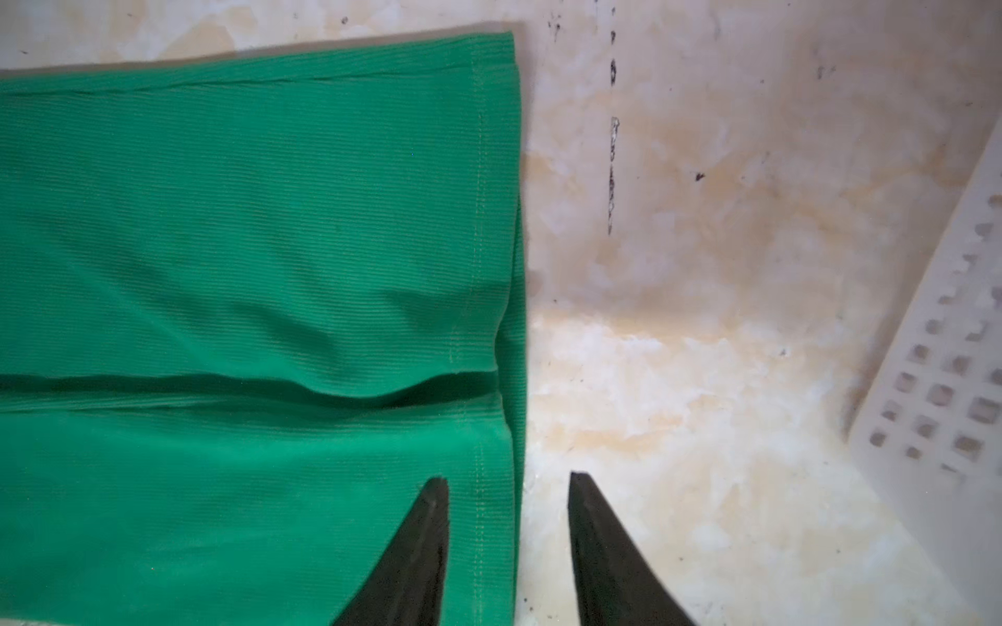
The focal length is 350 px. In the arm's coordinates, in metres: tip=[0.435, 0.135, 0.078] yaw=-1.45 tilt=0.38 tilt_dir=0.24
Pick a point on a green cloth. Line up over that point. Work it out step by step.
Green cloth: at (262, 281)
Where the gripper would land: (509, 417)
Gap right in the image ≈ -0.104 m
Gap up in the image ≈ 0.055 m
Image right, in the arm's axes = (cos(yaw), sin(yaw)) = (cos(-1.45), sin(-1.45)) = (0.121, -0.993)
Image up, in the arm's axes = (-sin(yaw), cos(yaw)) = (0.993, 0.121)
Move = gap right × image right + gap up × image up = -0.104 × (0.121, -0.993) + 0.055 × (0.993, 0.121) = (0.042, 0.110) m
New position = tip + move = (0.435, 0.135) + (0.042, 0.110) = (0.477, 0.245) m
Length of the move = √(0.042² + 0.110²) = 0.118 m
Already lined up (within 0.02 m)? 0.118 ≥ 0.02, so no
